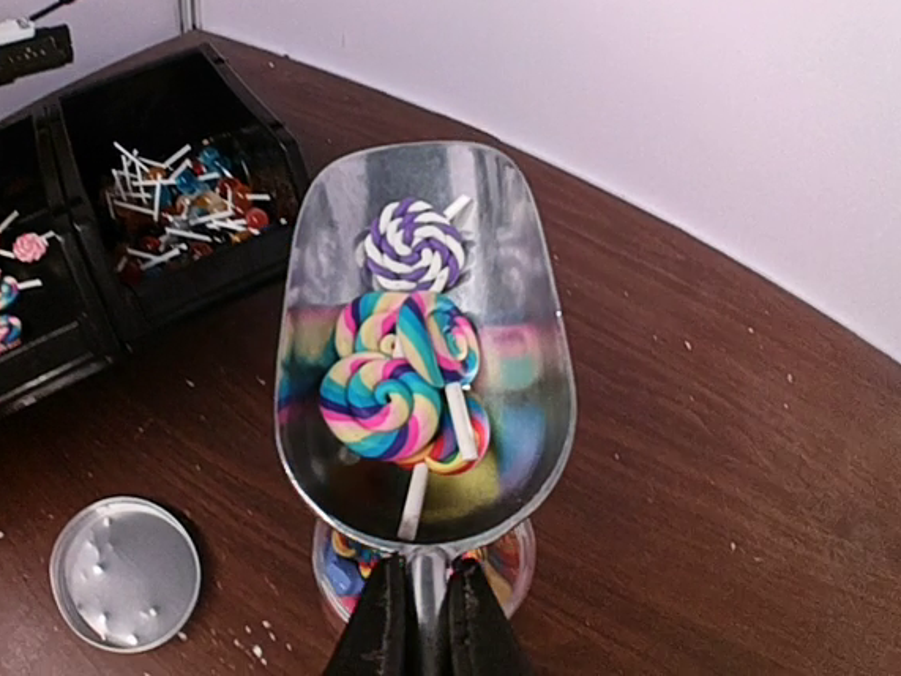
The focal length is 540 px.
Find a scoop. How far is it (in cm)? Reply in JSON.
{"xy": [526, 390], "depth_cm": 11.2}
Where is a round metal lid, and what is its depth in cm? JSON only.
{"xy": [125, 566], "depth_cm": 23.4}
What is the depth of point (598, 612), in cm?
25.7
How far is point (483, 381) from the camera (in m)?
0.12
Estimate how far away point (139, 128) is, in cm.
32.5
